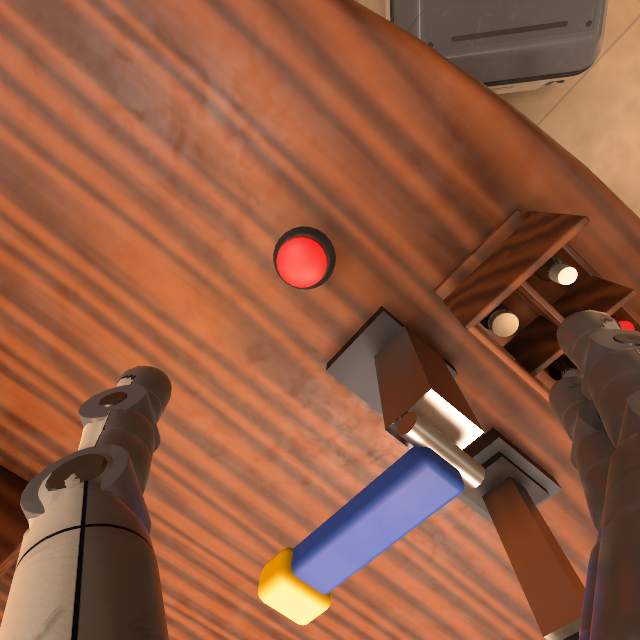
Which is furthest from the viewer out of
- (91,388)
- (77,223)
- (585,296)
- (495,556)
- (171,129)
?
(495,556)

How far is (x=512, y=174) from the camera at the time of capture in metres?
0.402

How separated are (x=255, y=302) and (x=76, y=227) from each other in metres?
0.245

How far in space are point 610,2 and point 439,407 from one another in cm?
132.1

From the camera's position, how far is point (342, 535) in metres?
0.295

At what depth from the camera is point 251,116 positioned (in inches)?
15.86

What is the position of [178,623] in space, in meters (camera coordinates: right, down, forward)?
(-0.278, 0.595, 0.708)

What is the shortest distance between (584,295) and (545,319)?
0.141 feet

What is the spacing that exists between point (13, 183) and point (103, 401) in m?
0.503

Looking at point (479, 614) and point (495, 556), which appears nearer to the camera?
point (495, 556)

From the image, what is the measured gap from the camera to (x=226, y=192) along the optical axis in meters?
0.432

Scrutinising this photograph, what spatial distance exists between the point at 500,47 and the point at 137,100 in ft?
2.669

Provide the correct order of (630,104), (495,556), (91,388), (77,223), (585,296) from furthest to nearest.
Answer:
(630,104) > (495,556) > (91,388) > (77,223) > (585,296)

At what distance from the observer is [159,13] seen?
377 mm

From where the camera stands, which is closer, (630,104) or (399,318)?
(399,318)

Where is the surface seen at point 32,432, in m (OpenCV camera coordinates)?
(-0.459, 0.180, 0.576)

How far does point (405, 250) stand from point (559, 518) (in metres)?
0.485

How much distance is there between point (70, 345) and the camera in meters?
0.518

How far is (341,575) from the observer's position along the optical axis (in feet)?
1.016

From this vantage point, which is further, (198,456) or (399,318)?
(198,456)

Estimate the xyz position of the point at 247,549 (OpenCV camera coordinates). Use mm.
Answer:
(-126, 399, 627)

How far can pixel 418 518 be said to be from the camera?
11.12 inches

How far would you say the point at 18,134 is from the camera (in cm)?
42.8
